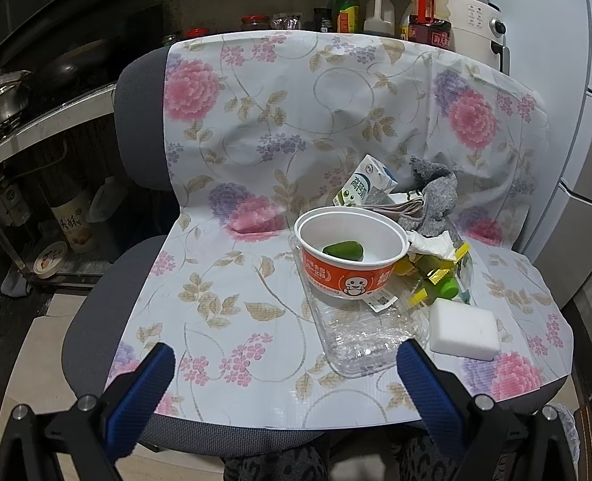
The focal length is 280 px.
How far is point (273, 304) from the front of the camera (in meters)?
0.358

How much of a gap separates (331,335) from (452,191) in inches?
11.05

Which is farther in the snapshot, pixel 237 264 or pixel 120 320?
pixel 237 264

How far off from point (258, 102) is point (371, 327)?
361 mm

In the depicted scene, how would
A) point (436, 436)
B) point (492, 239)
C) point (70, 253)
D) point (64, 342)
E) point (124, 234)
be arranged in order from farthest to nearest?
point (70, 253) > point (124, 234) > point (492, 239) > point (64, 342) > point (436, 436)

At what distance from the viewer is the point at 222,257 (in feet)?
1.452

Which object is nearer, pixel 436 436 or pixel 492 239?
pixel 436 436

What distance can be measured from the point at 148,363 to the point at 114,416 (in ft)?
0.094

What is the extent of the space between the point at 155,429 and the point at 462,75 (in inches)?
27.47

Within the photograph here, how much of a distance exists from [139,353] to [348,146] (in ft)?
1.413

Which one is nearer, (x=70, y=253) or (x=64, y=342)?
(x=64, y=342)

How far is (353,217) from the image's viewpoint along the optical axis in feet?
1.306

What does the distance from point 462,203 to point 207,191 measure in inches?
19.32

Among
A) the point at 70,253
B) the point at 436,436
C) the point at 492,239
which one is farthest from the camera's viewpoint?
the point at 70,253

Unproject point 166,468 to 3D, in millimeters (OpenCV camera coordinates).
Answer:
(-347, 602, 486)

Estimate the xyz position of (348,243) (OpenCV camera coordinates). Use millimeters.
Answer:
(77, 4, 395)

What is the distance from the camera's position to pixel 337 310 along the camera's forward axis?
340mm

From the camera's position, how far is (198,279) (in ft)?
1.318

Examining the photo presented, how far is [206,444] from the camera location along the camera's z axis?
8.69 inches

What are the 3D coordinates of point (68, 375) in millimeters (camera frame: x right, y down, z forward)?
(-317, 178, 248)

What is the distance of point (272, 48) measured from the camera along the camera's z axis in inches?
14.06

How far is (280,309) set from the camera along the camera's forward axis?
0.349 m

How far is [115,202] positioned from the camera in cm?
81.3
